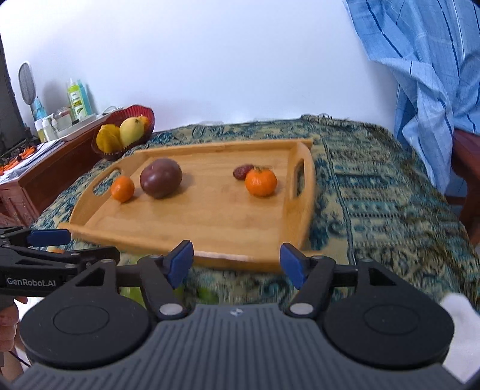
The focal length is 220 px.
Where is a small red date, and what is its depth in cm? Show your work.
Pixel: (242, 171)
Opposite edges: (236, 178), (247, 163)
Size in pixels = sqrt((247 - 236)**2 + (178 - 163)**2) = 19 px
Real size ~ 2.7 cm
Depth = focal length * real size / size in pixels = 220 * 2.7 / 19 = 31.3 cm
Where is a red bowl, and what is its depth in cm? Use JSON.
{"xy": [116, 118], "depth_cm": 65.2}
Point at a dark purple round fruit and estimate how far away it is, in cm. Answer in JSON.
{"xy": [161, 178], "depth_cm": 29.8}
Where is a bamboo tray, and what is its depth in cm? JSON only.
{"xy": [210, 222], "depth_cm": 26.1}
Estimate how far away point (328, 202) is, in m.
0.265
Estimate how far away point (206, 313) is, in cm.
5.6
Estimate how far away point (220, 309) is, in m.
0.057
